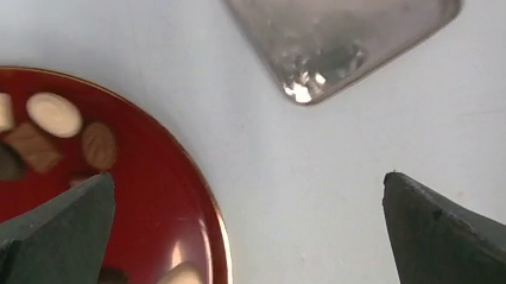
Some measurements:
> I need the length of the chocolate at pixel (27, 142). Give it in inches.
approximately 1.3 inches
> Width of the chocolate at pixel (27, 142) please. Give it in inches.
approximately 0.8 inches
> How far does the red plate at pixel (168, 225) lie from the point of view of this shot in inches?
approximately 13.3 inches
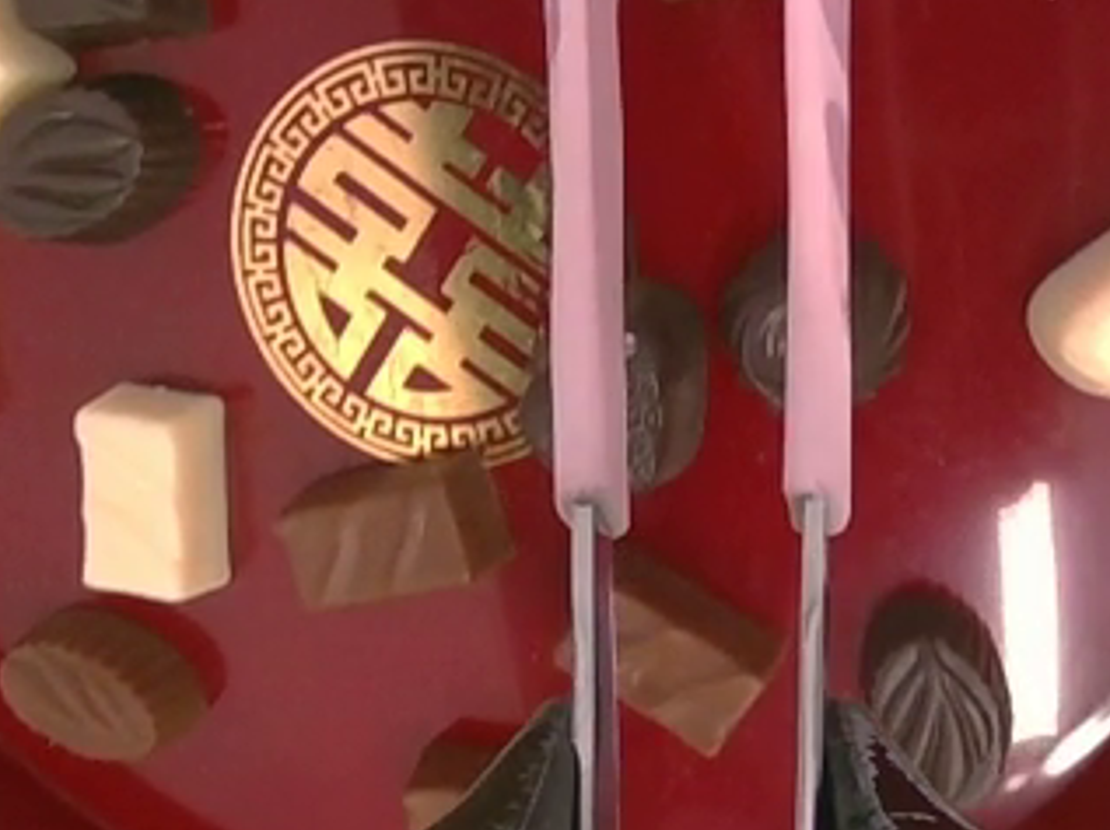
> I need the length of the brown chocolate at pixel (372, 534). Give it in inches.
approximately 1.4 inches
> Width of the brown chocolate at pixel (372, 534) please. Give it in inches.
approximately 0.9 inches
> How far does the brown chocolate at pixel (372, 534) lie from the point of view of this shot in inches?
approximately 9.0 inches
